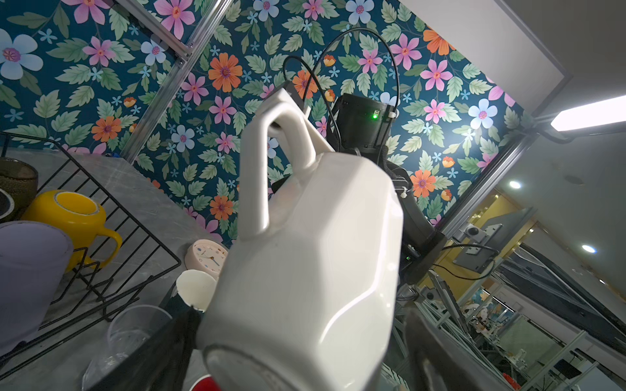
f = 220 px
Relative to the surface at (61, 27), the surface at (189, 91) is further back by 31.5 cm.
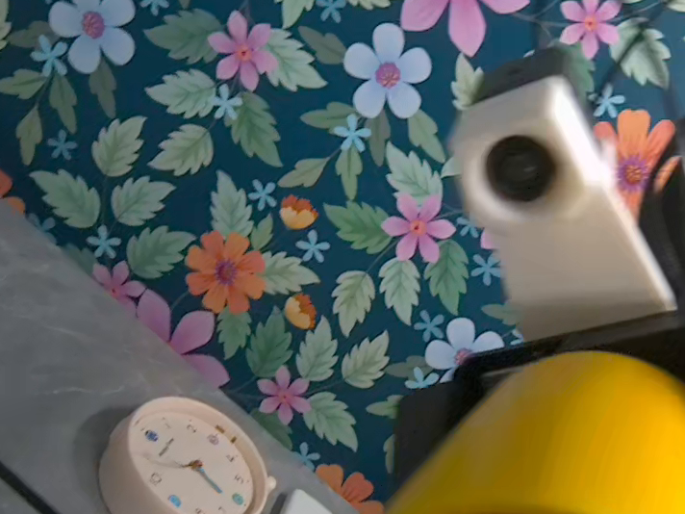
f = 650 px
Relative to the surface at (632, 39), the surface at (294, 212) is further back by 12.6 cm.
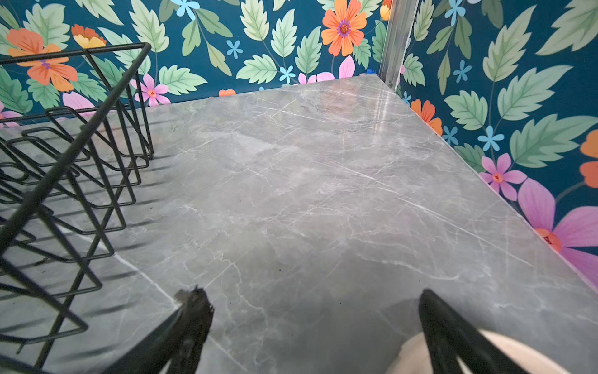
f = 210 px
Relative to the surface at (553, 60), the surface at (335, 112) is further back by 12.7 cm.
